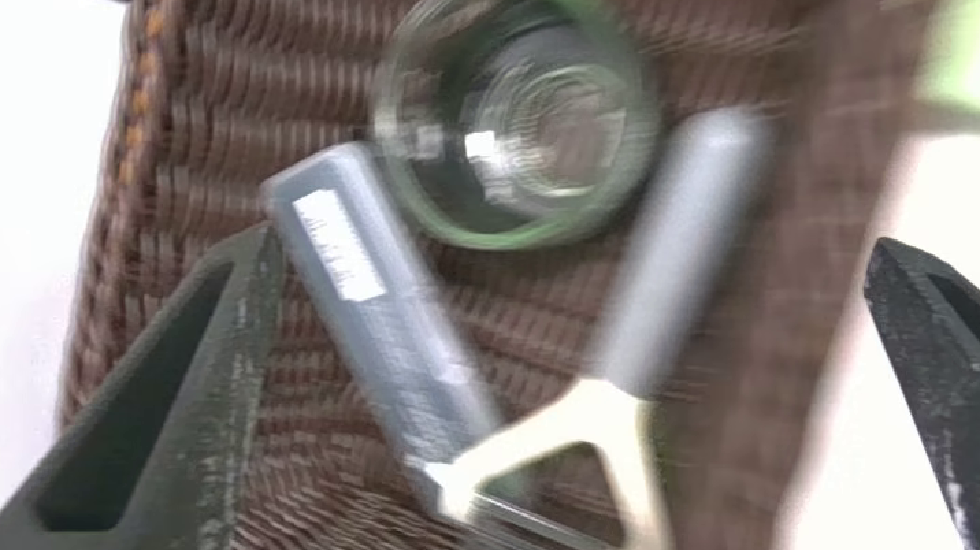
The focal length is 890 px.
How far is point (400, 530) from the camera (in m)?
0.30
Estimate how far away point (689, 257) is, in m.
0.25
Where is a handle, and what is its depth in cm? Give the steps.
Location: (711, 171)
Endpoints: (612, 384), (740, 108)
Apparent span = sqrt((740 - 612)^2 + (384 - 108)^2) = 304 px
Real span ≈ 8.7 cm
Distance from the camera = focal length * real span / apparent span = 890 * 8.7 / 304 = 25.5 cm
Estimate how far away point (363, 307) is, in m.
0.27
